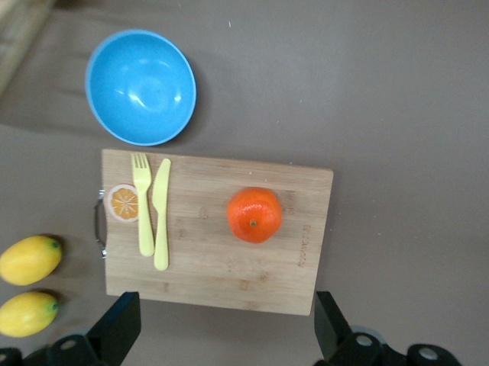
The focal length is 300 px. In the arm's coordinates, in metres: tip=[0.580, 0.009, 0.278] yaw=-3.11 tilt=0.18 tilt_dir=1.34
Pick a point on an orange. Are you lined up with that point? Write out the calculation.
Orange: at (254, 209)
Going straight down, the gripper lands at: (248, 181)
Offset right in the image ≈ 0.009 m
Offset up in the image ≈ -0.022 m
Image right, in the arm's axes = (cos(yaw), sin(yaw)) = (cos(-3.11), sin(-3.11)) = (-1.000, -0.032)
Image up, in the arm's axes = (-sin(yaw), cos(yaw)) = (0.032, -1.000)
Move = offset right × image right + offset up × image up = 0.009 × (-1.000, -0.032) + (-0.022) × (0.032, -1.000) = (-0.010, 0.022) m
New position = tip + move = (0.580, 0.009) + (-0.010, 0.022) = (0.570, 0.031) m
Length of the move = √((-0.010)² + 0.022²) = 0.024 m
Lined up (within 0.02 m)? 0.024 ≥ 0.02, so no
